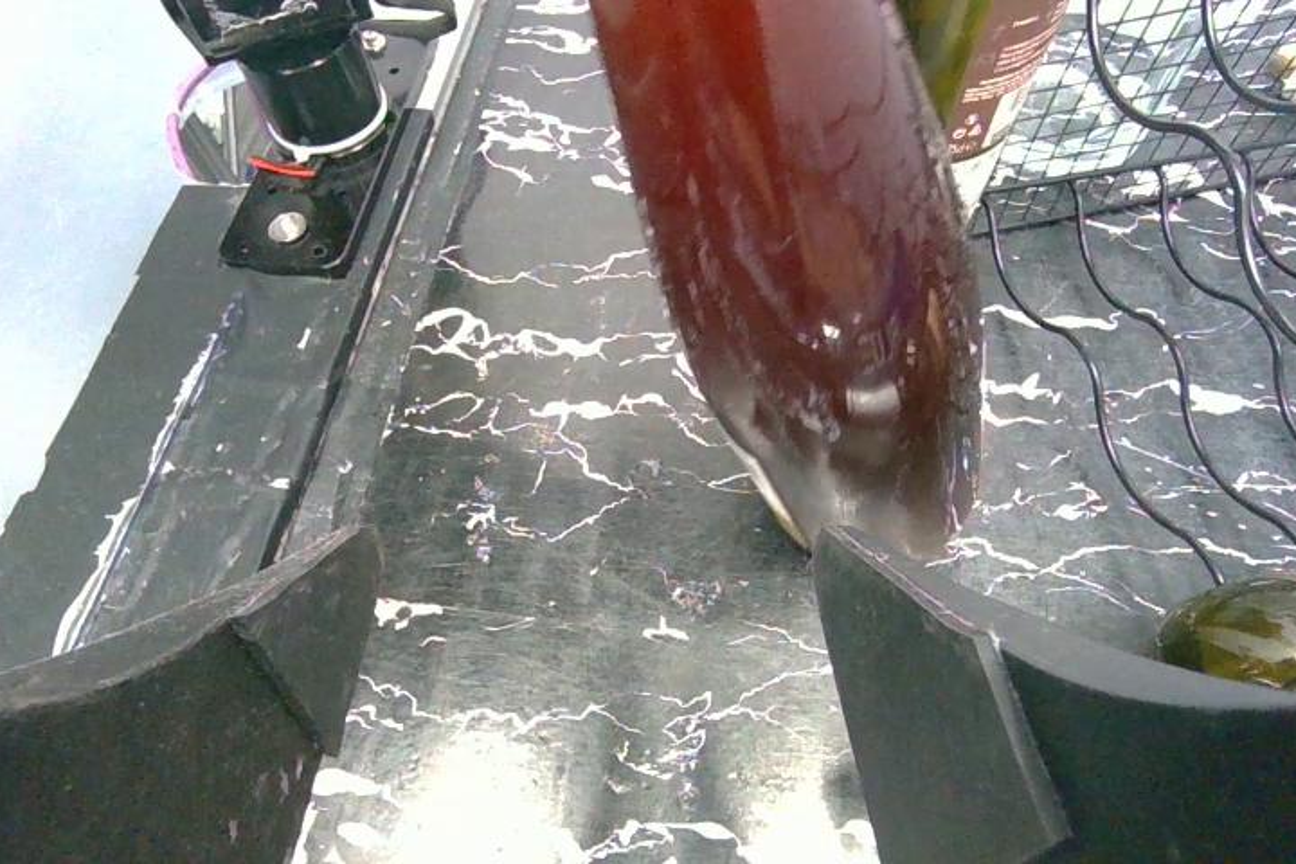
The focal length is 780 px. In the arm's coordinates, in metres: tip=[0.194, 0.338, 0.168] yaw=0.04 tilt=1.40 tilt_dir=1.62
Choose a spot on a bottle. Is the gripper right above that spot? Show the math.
Bottle: at (1269, 630)
Going straight down, the gripper lands at: (621, 706)
Gap right in the picture ≈ 0.178 m
Gap up in the picture ≈ 0.000 m
Picture right, in the arm's axes = (cos(yaw), sin(yaw)) = (cos(0.04), sin(0.04)) = (0.999, 0.040)
Picture up, in the arm's axes = (-sin(yaw), cos(yaw)) = (-0.040, 0.999)
Move = gap right · picture right + gap up · picture up = 0.178 · (0.999, 0.040) + 0.000 · (-0.040, 0.999) = (0.178, 0.007) m
Goal = tip + move = (0.194, 0.338) + (0.178, 0.007) = (0.372, 0.345) m
Length of the move = √(0.178² + 0.007²) = 0.178 m
Lined up (within 0.02 m)? 0.178 ≥ 0.02, so no
